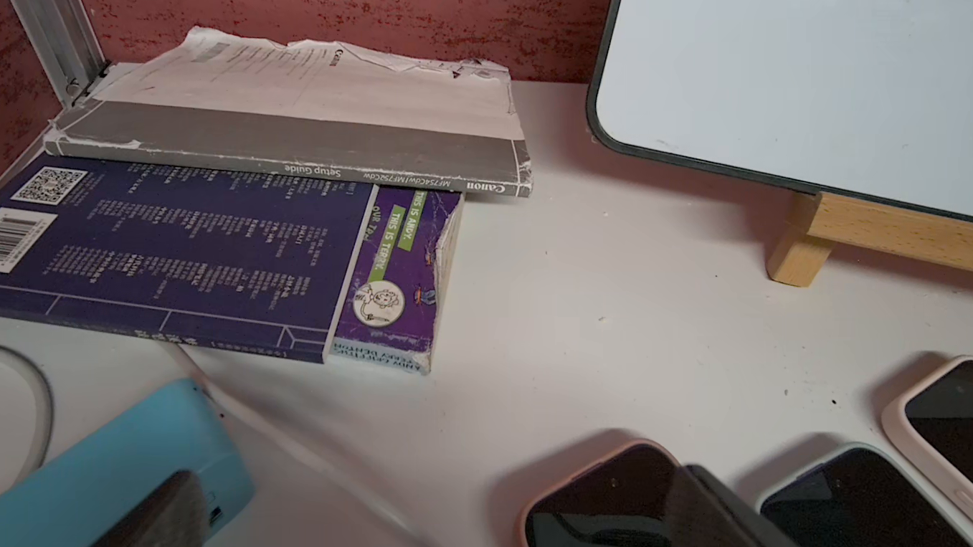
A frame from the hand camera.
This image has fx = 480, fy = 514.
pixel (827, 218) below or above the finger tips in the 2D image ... above
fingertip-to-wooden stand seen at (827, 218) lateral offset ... right by 18.7 centimetres
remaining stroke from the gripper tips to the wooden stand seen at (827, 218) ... 14.3 centimetres
